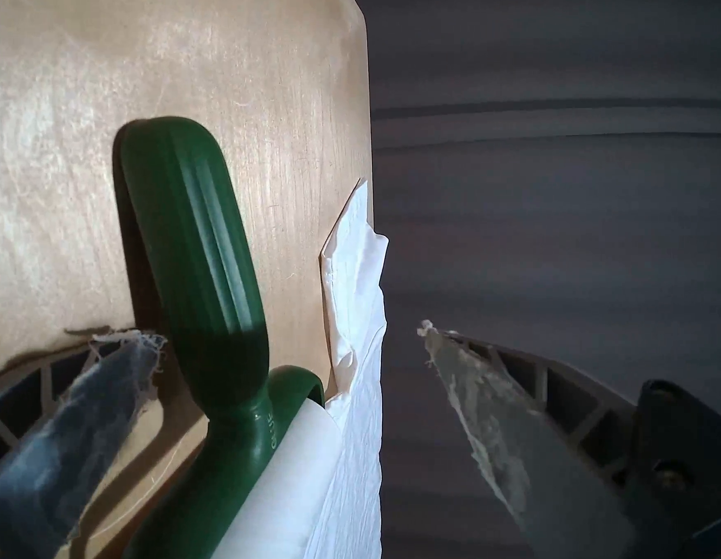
Q1. Would you say the spot at pixel 662,67 sits under 0.59 m away from the camera?
A1. nope

Q2. distance from camera to the spot at pixel 256,250?
A2. about 0.190 m

Q3. Please determine how far apart the spot at pixel 295,305 and the spot at pixel 662,67 are.
A3. about 1.077 m

Q4. Which one is less deep in the scene, the spot at pixel 687,225 or the spot at pixel 373,505?
A4. the spot at pixel 373,505

Q5. closer to camera: the spot at pixel 430,78 or the spot at pixel 295,305?
A5. the spot at pixel 295,305

Q6. Say the depth of the spot at pixel 603,430.
A6. about 0.072 m

